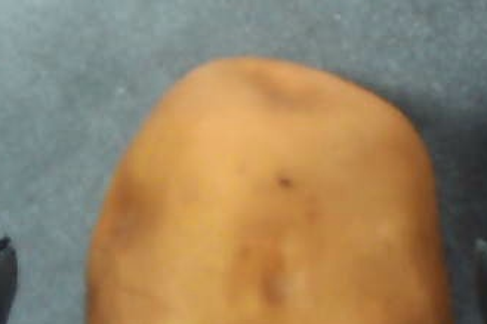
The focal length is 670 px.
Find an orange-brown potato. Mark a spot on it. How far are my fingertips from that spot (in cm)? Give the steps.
Where the fingertips would meet: pixel (256, 256), depth ≈ 13.4 cm
Orange-brown potato: pixel (267, 271), depth ≈ 9.3 cm
Forward = object depth − fingertip depth = 9.3 − 13.4 = -4.1 cm
Right of the fingertips ≈ 0.1 cm
Down from the fingertips ≈ -0.6 cm
Distance = √(forward² + right² + down²) = √((-4.1)² + 0.1² + (-0.6)²) = 4.1 cm
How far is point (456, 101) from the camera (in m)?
0.15
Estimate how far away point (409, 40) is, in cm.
15.1
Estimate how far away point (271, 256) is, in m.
0.09
